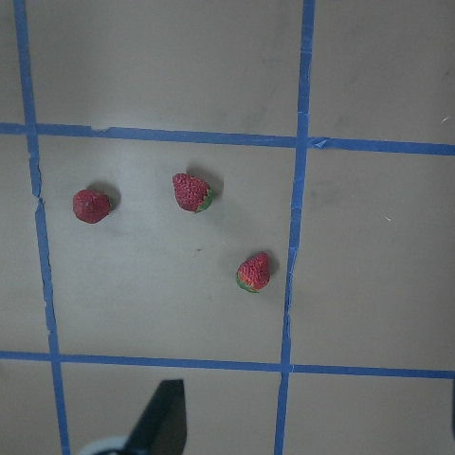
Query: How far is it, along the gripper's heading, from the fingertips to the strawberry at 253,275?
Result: about 24.6 cm
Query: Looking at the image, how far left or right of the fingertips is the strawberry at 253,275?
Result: 4.2 cm to the left
